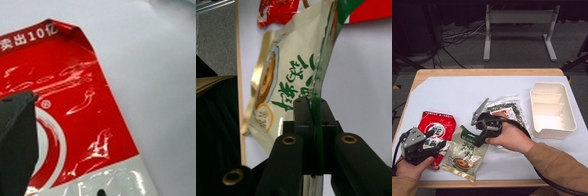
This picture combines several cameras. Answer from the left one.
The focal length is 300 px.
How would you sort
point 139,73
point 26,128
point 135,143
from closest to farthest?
point 26,128 → point 135,143 → point 139,73

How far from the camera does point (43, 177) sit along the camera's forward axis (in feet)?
0.52

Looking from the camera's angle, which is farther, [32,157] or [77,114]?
[77,114]

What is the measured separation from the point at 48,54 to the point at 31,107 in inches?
3.64

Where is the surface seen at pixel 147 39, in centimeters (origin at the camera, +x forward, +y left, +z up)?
(25.4, -4.2, 4.8)

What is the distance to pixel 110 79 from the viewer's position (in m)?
0.22

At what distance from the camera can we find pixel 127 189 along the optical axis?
0.501ft

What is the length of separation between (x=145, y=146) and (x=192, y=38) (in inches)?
4.68

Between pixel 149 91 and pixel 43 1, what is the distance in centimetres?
14.1

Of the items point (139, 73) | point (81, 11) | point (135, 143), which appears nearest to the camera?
point (135, 143)

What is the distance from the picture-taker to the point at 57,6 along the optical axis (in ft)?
0.94

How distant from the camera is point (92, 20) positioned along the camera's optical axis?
27.1cm

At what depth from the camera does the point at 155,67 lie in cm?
23.1

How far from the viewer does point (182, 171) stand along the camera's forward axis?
17.2 centimetres

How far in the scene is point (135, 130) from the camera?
7.55 inches

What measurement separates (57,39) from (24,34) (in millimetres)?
22

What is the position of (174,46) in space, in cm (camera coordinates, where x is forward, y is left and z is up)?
(24.8, -6.2, 4.1)

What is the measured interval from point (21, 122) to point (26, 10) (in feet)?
0.69

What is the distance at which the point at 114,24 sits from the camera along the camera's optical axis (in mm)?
267

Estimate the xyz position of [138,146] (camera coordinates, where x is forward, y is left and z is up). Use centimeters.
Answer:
(18.3, -2.5, -3.0)

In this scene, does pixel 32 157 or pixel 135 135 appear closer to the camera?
pixel 32 157
